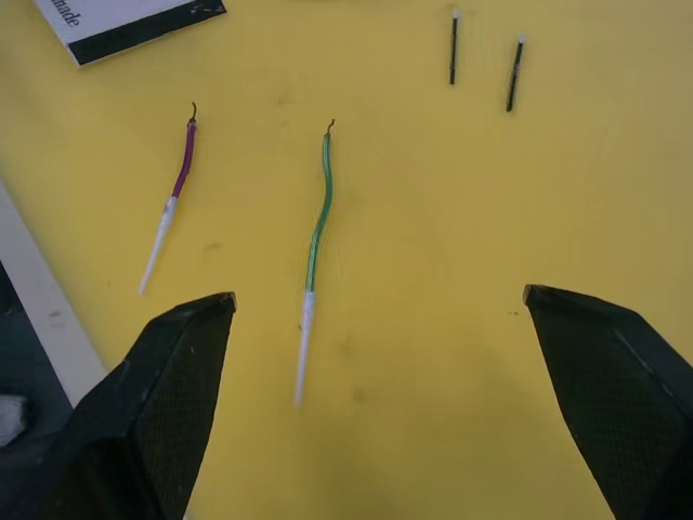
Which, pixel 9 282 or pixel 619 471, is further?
pixel 9 282

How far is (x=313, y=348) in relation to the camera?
6.85 inches

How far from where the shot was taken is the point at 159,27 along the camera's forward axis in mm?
234

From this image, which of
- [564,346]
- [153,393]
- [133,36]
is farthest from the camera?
[133,36]

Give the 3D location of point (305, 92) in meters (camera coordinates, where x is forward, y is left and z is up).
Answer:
(0.228, 0.023, 0.089)

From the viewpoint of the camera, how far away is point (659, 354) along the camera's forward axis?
0.066 m

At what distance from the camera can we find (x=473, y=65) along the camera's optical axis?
0.251 metres

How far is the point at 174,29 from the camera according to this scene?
0.776 ft

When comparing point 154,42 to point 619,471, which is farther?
point 154,42

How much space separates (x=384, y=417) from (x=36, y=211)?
184mm

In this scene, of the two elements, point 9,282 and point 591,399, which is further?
point 9,282

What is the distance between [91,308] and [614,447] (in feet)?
0.620

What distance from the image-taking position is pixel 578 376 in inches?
3.19

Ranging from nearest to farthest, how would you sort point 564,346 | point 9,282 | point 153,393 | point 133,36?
1. point 153,393
2. point 564,346
3. point 9,282
4. point 133,36

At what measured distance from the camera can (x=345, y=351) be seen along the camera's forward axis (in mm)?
175

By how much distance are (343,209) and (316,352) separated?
6.9cm

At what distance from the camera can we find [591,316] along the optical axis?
7.8 cm

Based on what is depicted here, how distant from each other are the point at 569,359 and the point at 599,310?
0.045 ft

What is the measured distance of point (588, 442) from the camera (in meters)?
0.077

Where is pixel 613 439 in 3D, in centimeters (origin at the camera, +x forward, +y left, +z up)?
(7.1, -4.5, -3.2)

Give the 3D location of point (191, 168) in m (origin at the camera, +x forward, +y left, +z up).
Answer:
(0.205, 0.077, 0.043)

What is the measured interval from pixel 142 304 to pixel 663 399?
0.585 feet

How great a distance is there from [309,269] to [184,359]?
112 millimetres
